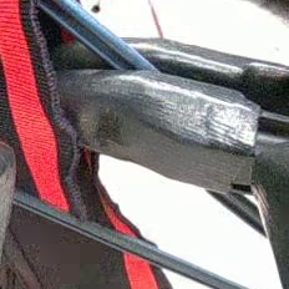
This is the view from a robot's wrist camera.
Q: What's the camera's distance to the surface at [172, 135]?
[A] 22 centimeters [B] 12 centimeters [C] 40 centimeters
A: B
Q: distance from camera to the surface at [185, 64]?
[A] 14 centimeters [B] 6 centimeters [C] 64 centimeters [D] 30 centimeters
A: A
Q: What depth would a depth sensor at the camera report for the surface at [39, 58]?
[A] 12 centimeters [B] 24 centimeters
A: A
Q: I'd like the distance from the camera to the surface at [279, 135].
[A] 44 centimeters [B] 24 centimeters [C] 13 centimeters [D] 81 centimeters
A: C
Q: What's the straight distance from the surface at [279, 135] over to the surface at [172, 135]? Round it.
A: 3 centimeters
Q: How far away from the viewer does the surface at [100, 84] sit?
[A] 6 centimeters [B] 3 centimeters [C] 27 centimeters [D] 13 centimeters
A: D
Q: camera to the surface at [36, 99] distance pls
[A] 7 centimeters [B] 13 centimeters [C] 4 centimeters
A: B
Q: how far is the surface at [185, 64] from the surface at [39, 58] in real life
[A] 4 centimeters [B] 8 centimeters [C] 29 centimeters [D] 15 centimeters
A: A
